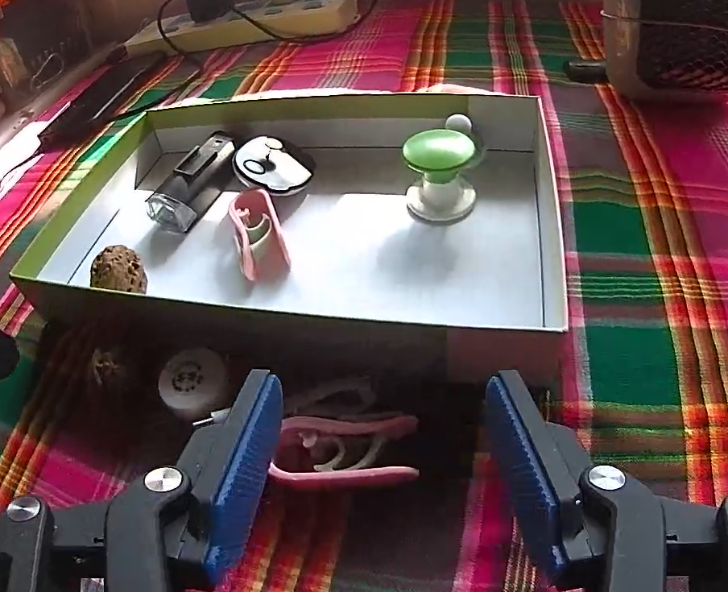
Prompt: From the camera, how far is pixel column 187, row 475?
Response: 0.079 metres.

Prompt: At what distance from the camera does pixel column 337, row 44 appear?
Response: 0.397 metres.

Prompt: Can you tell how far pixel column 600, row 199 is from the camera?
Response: 0.226 metres.

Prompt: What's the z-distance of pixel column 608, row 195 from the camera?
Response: 0.226 metres.

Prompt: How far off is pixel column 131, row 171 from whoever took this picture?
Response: 0.278 metres.

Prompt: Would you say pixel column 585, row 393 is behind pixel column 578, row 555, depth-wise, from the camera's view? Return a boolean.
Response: True

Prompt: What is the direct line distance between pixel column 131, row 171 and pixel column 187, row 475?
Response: 0.253 metres.

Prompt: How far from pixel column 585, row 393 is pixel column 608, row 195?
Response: 0.116 metres.

